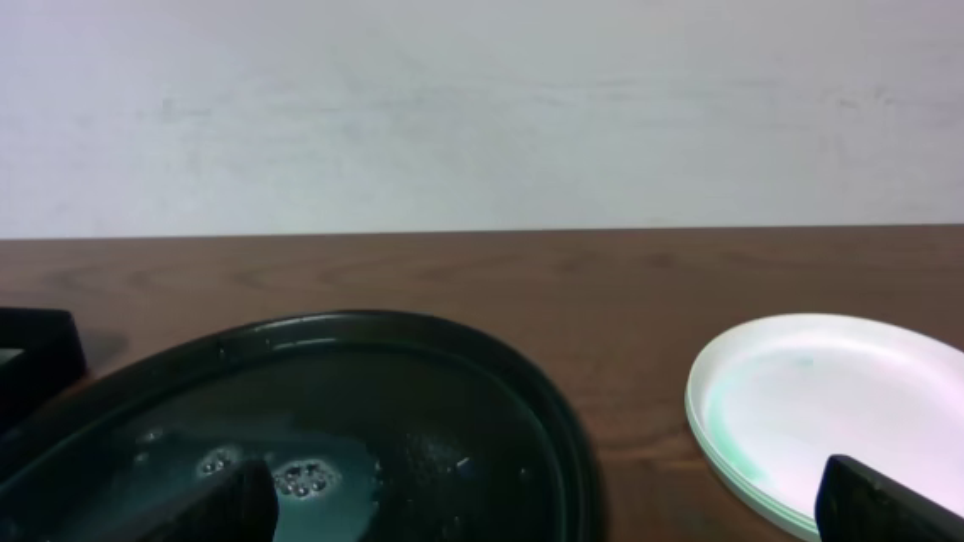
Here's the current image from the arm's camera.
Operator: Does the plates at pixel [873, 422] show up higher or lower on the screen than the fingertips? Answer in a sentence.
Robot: In the image, the plates at pixel [873, 422] appears higher than the fingertips.
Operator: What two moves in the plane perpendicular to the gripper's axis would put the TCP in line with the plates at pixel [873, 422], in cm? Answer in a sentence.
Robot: Go 20.0 cm to the right and 12.9 cm down.
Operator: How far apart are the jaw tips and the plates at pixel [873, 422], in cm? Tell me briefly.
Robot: Approximately 30.9 cm.
